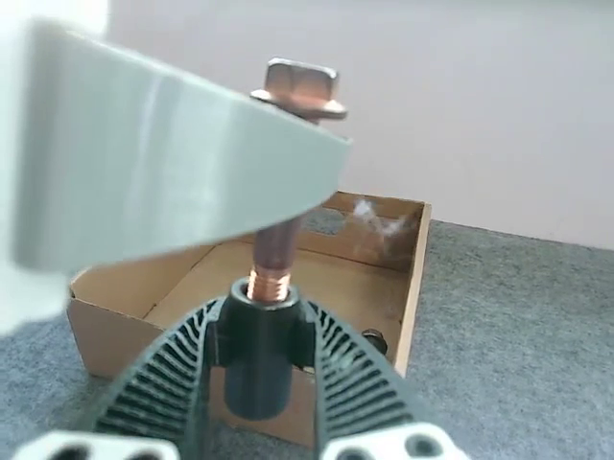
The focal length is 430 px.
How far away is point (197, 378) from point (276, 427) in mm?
152

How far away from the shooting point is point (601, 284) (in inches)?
15.01

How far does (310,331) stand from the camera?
0.113m

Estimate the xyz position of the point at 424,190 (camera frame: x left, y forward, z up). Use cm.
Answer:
(-11.3, 45.1, 4.2)

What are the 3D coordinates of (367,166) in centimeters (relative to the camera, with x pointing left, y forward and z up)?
(-5.5, 45.9, 6.8)

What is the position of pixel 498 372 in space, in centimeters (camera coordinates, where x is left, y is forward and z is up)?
(-12.0, 28.6, -9.3)

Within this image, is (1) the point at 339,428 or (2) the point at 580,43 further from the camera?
(2) the point at 580,43

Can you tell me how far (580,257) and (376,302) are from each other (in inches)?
8.78

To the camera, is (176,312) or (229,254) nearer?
(176,312)

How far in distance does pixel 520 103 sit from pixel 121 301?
356 millimetres

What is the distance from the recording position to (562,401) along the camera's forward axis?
0.267 metres

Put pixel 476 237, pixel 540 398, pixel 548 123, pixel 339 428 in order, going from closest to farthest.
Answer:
1. pixel 339 428
2. pixel 540 398
3. pixel 548 123
4. pixel 476 237

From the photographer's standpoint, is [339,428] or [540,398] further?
[540,398]

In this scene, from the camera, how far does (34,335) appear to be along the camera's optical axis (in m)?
0.293

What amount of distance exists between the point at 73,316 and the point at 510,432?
0.836ft

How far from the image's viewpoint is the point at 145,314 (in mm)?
300

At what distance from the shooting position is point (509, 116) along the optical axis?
1.278 ft

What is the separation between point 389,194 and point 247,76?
7.70 inches

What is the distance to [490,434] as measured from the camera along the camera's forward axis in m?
0.245

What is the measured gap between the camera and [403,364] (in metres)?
0.197

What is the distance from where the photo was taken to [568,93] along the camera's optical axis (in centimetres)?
36.6

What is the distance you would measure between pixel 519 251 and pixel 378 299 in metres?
0.171

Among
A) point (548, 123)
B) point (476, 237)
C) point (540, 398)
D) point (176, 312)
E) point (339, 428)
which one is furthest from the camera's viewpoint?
point (476, 237)
